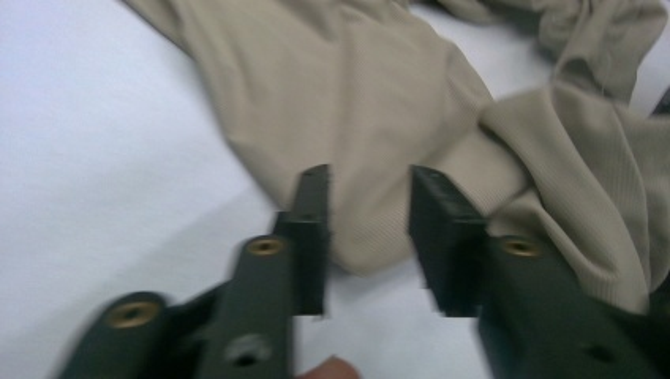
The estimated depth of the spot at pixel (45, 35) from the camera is 15.3 centimetres.
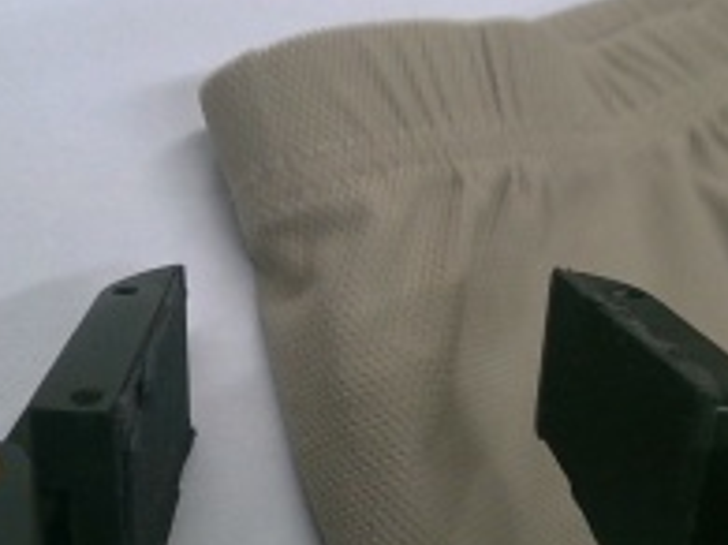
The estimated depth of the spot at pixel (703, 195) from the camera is 20.8 centimetres.
